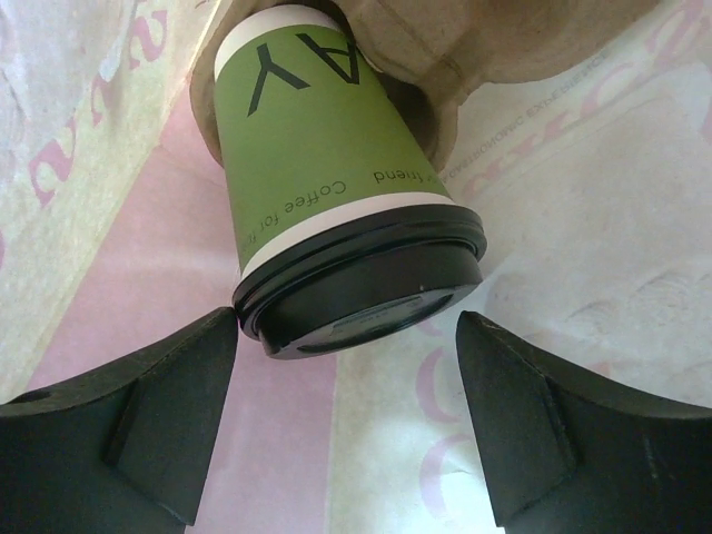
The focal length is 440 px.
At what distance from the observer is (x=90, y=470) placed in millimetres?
66

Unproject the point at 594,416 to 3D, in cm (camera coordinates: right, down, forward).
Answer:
(3.7, 2.3, 6.6)

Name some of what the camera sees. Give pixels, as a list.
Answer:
- takeout coffee [323, 167]
- brown pulp carrier [445, 67]

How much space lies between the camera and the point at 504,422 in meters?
0.10

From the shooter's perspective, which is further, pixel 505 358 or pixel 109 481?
pixel 505 358

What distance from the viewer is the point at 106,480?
0.232ft

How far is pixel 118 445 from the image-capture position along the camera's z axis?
74 millimetres

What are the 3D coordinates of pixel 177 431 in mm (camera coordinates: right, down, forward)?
(-40, 38, 99)

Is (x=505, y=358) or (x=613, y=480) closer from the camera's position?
(x=613, y=480)

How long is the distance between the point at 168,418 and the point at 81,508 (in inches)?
1.05

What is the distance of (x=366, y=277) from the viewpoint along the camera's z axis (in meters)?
0.11

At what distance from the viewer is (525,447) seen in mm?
91

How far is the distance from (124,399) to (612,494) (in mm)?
80

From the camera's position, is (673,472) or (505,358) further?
(505,358)

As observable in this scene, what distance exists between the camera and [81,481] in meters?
0.07

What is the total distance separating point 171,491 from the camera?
0.10 metres

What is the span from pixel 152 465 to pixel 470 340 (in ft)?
0.29

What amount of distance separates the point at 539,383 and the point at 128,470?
78mm
